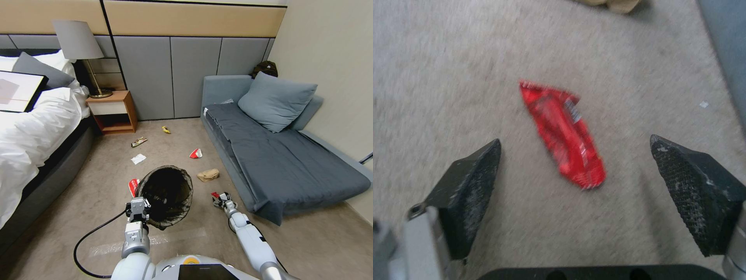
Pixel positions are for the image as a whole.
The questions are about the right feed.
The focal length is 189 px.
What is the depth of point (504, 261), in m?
0.105
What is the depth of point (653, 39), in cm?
22.4
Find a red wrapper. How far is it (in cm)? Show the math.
Position in the image: (563, 136)
Opposite edges: (543, 140), (584, 122)
Size in the image = √((584 - 543)² + (140 - 122)²) = 45 px
True size ≈ 3.2 cm
Depth = focal length · true size / size in the image = 189 · 3.2 / 45 = 13.4 cm
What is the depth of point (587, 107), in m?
0.155
